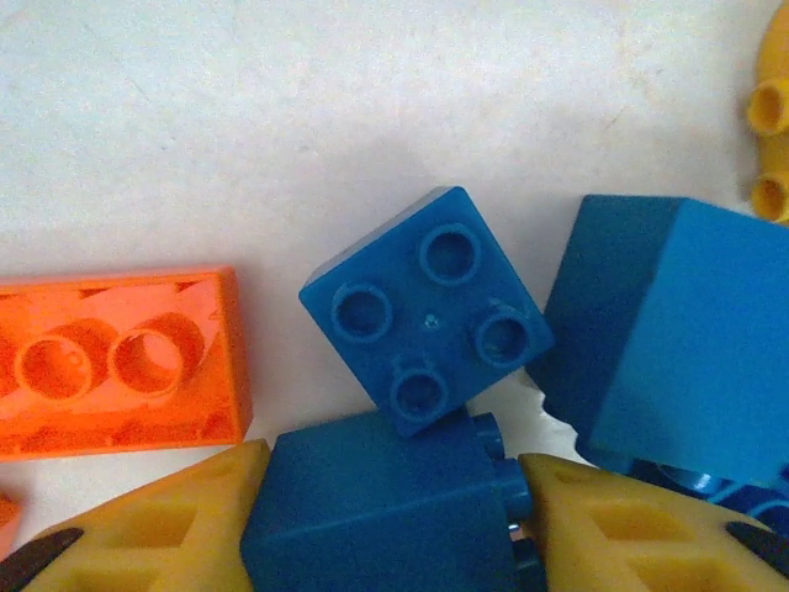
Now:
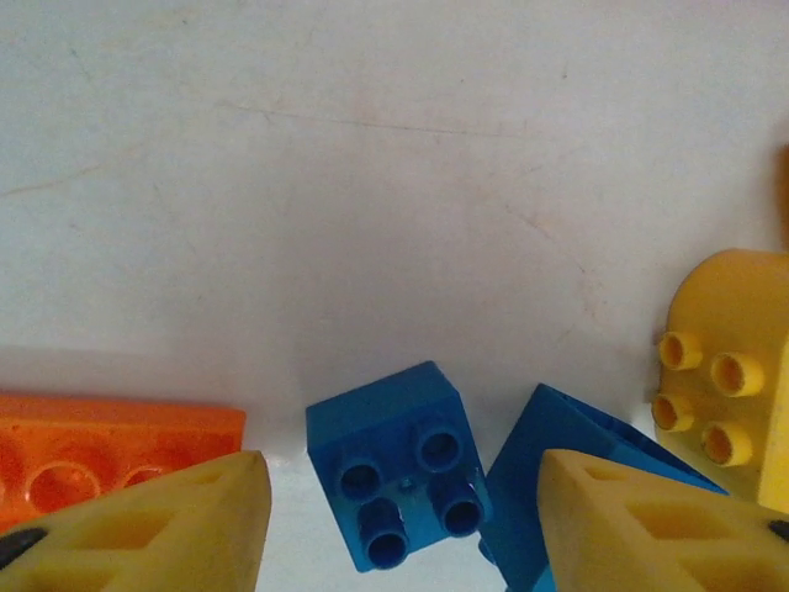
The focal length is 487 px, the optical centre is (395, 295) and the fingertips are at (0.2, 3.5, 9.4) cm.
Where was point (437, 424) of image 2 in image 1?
[440, 224]
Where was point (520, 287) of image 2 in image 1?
[539, 72]
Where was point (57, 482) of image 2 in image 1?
[47, 359]
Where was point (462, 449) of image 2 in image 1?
[480, 251]
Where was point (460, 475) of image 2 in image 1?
[491, 292]
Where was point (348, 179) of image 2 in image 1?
out of view
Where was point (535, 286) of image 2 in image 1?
[559, 67]
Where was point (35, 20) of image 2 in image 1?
out of view
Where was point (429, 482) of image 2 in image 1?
[457, 312]
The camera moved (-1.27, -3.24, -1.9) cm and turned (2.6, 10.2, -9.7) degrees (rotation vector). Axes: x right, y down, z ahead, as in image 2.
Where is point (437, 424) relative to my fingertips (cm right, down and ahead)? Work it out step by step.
Match in image 1: (440, 224)
Lens distortion: small
Without the rotation = (440, 224) rotated by (-2.6, -10.2, 9.7) degrees = (363, 248)
Parallax in y = 248 − 424 = -176 px
Pixels from centre = 248 − 295 = -47 px
Depth = (focal length × move down − pixels from centre × move ahead) / parallax = (487 × (-3.24) − (-47) × (-1.9)) / (-176) = (-1577.88 − 89.3) / (-176) = -1667.18 / (-176) = 9.5 cm
Right of the camera = (x − centre x) × depth / focal length = (437 − 395) × 9.5 / 487 = 0.8 cm
Down from the camera = (y − centre y) × depth / focal length = (424 − 295) × 9.5 / 487 = 2.5 cm
From the fingertips = (right, down, depth) − fingertips = (0.8, 2.5, 9.5) − (0.2, 3.5, 9.4) = (0.6, -1.0, 0.1) cm
Between the fingers? maybe
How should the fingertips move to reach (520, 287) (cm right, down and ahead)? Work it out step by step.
Match in image 1: (539, 72)
Lens distortion: small
Without the rotation = (539, 72) rotated by (-2.6, -10.2, 9.7) degrees = (478, 125)
Parallax in y = 125 − 287 = -162 px
Pixels from centre = 125 − 295 = -170 px
Depth = (focal length × move down − pixels from centre × move ahead) / parallax = (487 × (-3.24) − (-170) × (-1.9)) / (-162) = (-1577.88 − 323) / (-162) = -1900.88 / (-162) = 11.7 cm
Right of the camera = (x − centre x) × depth / focal length = (520 − 395) × 11.7 / 487 = 3.0 cm
Down from the camera = (y − centre y) × depth / focal length = (287 − 295) × 11.7 / 487 = -0.2 cm
From the fingertips = (right, down, depth) − fingertips = (3.0, -0.2, 11.7) − (0.2, 3.5, 9.4) = (2.8, -3.7, 2.3) cm
Between the fingers? no
